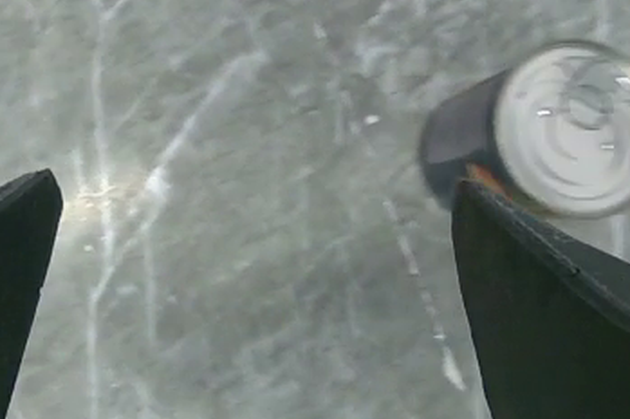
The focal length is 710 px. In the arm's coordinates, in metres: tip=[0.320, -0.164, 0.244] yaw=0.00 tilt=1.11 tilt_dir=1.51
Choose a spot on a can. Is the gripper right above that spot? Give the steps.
Can: pixel (564, 132)
Going straight down, the gripper lands at: (210, 242)
Gap right in the image ~ 0.139 m
Gap up in the image ~ 0.042 m
Image right, in the arm's axes = (cos(yaw), sin(yaw)) = (cos(0.00), sin(0.00)) = (1.000, 0.000)
Image up, in the arm's axes = (-sin(yaw), cos(yaw)) = (0.000, 1.000)
Move = gap right * image right + gap up * image up = 0.139 * (1.000, 0.000) + 0.042 * (0.000, 1.000) = (0.139, 0.042) m
Goal = tip + move = (0.320, -0.164) + (0.139, 0.042) = (0.459, -0.122) m
Length of the move = sqrt(0.139**2 + 0.042**2) = 0.145 m
Lined up (within 0.02 m)? 0.145 >= 0.02, so no
